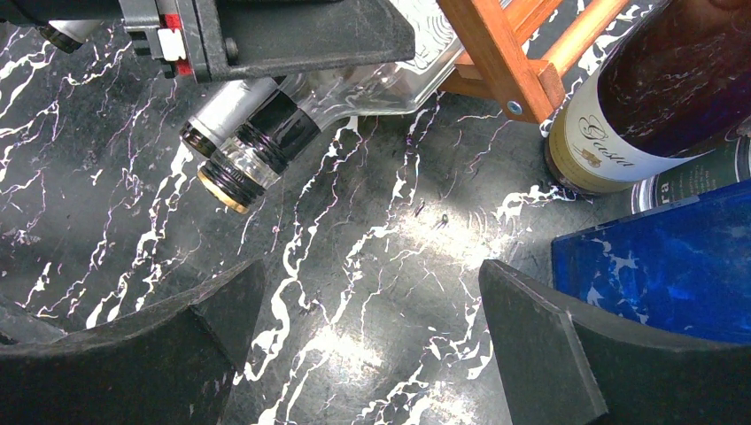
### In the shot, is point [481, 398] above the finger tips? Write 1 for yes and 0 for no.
0

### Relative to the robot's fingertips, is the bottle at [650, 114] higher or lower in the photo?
higher

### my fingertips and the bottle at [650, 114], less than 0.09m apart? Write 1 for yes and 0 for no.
0

